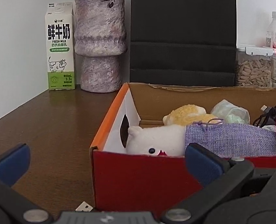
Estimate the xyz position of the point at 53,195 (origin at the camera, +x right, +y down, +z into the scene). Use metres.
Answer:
(-0.086, 0.090, 0.235)

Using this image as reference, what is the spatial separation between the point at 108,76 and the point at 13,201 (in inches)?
21.84

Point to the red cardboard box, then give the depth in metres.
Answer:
(142, 180), 0.189 metres

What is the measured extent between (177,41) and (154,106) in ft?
0.716

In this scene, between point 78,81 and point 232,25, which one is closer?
point 232,25

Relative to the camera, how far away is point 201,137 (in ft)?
0.848

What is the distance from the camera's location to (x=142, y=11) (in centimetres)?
53.4

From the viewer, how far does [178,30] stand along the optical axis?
0.540 m

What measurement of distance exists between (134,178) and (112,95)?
41.3 centimetres

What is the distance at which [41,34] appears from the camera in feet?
2.238

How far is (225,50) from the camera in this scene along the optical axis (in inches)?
21.21

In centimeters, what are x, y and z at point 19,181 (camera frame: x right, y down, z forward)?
(-13.4, 8.4, 24.9)

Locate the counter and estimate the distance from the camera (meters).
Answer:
(45, 127), 0.398 meters

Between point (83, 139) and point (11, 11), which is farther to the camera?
point (11, 11)

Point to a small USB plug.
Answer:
[84,207]

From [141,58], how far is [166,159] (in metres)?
0.419

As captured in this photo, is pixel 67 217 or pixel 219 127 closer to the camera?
pixel 67 217

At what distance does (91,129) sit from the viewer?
0.400 metres

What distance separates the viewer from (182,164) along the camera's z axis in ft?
0.595

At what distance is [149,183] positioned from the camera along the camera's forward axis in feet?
0.624
